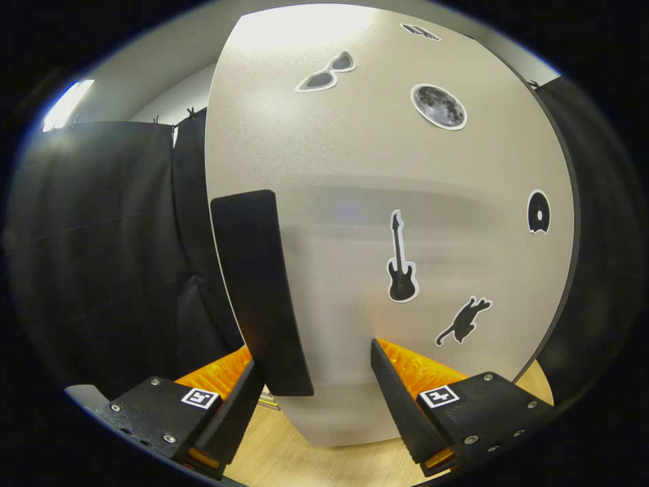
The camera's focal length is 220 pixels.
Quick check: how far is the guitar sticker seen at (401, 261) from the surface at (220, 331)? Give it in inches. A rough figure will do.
39 inches
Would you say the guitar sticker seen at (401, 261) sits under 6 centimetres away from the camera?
Nope
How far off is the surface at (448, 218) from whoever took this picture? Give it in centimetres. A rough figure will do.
12 centimetres
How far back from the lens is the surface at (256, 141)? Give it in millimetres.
112 millimetres
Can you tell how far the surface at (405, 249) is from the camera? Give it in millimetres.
122 millimetres
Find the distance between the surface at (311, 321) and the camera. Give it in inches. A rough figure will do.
5 inches
